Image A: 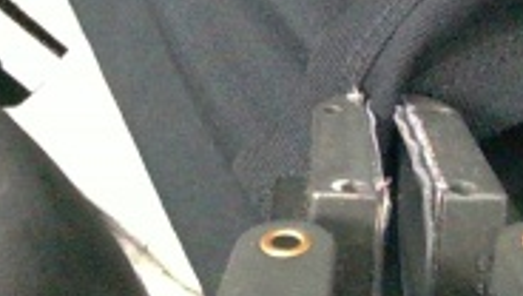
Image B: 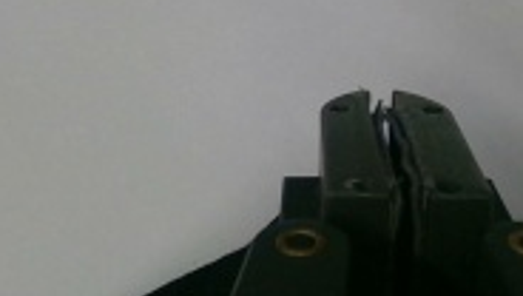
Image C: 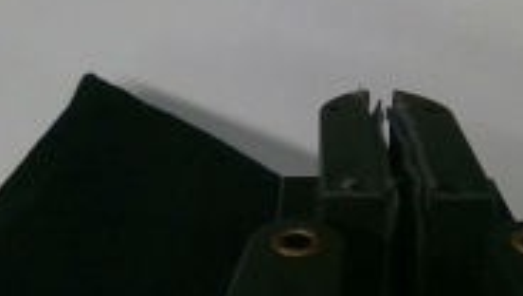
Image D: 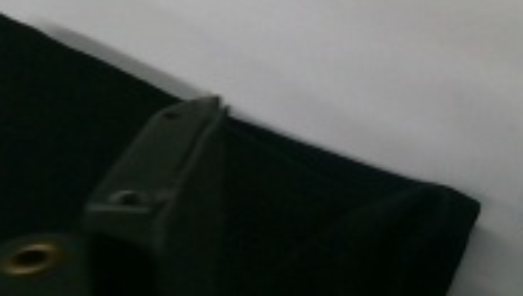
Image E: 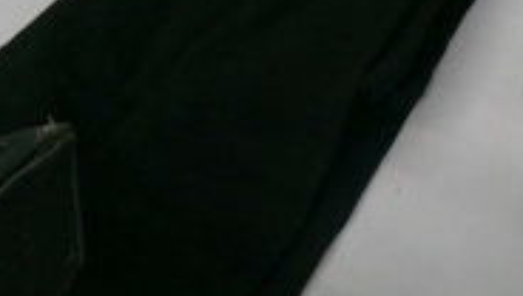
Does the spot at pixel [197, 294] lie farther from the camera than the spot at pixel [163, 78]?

no

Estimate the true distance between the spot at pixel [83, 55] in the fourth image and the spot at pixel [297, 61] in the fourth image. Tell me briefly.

About 7.3 centimeters, straight-line.

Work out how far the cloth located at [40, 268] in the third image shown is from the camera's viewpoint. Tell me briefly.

About 20.1 centimeters from the camera.

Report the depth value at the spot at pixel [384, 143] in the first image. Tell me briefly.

Approximately 9.5 centimeters.

